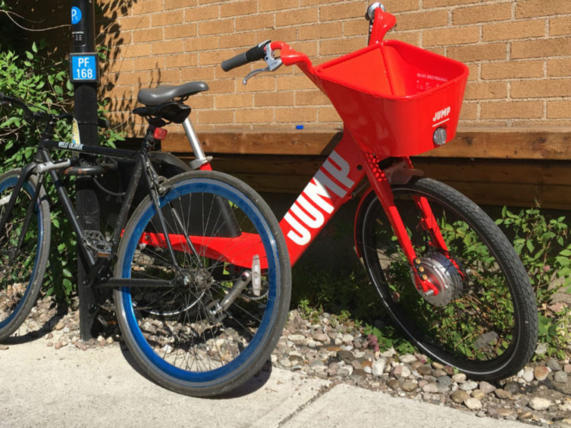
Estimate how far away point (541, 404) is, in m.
2.615
